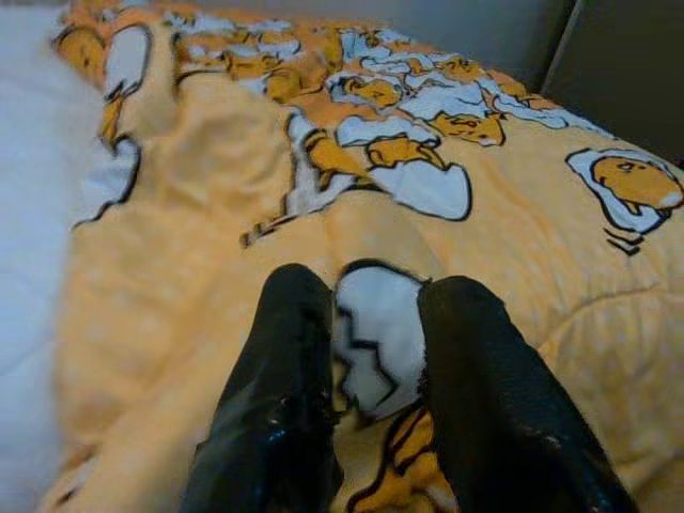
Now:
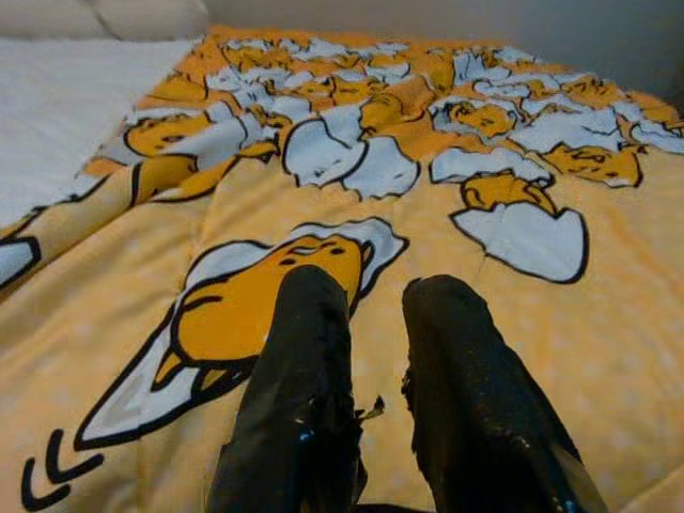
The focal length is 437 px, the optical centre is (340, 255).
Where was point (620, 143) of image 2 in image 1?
[486, 112]
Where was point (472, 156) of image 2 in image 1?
[371, 123]
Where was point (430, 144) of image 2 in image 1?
[331, 114]
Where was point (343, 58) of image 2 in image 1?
[232, 33]
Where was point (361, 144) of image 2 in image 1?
hidden
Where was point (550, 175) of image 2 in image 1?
[437, 137]
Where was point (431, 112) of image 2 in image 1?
[328, 86]
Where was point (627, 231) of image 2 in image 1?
[499, 179]
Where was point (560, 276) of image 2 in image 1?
[453, 215]
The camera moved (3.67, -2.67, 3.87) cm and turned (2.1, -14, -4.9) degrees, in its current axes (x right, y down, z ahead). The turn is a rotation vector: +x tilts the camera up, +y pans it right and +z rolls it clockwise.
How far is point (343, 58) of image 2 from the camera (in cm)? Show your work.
In image 1: (232, 33)
Lens distortion: small
Corrected for the turn = (232, 33) rotated by (-2.1, 14, 4.9) degrees = (359, 54)
Shift in x = 359 − 343 = 16 px
Pixels from centre = 359 − 340 = 19 px
Depth = (focal length × move right − pixels from centre × move ahead) / shift = (437 × 3.67 − 19 × 3.87) / 16 = (1603.79 − 73.53) / 16 = 1530.26 / 16 = 95.6 cm
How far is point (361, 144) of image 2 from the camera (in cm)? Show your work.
In image 1: hidden, so can't triangulate
Estimated depth ≈ 51.3 cm
